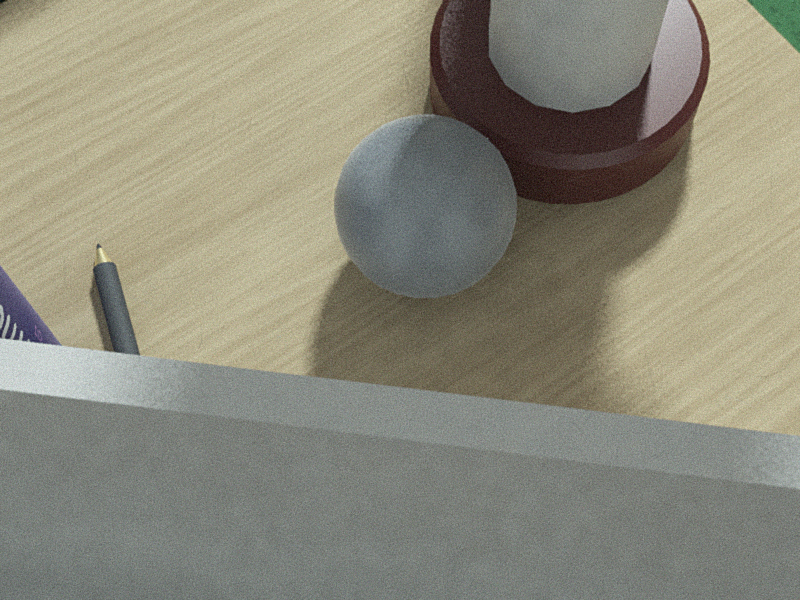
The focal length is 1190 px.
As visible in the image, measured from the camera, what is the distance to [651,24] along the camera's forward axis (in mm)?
416

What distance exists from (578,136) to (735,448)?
0.256m

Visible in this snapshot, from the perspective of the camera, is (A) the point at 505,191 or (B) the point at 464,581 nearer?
(B) the point at 464,581

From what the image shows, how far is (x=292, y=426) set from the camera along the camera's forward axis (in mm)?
208

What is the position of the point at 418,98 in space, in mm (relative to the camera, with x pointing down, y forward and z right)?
(-84, 494, 8)

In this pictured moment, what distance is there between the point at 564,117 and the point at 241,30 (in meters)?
0.152

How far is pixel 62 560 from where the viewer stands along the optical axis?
0.372m

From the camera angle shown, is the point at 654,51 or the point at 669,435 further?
the point at 654,51

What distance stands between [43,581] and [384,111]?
22.5 cm

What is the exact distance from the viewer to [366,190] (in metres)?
0.410

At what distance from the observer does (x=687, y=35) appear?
461 millimetres

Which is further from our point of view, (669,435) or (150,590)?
(150,590)

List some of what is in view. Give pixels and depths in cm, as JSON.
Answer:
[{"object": "ball", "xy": [425, 206], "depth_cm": 40.2}]

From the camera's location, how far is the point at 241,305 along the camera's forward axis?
0.458 metres

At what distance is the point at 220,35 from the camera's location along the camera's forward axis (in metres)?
0.510

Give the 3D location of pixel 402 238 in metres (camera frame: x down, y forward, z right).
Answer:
(-0.021, 0.406, 0.001)

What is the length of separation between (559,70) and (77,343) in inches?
8.14

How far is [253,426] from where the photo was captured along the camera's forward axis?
211 mm
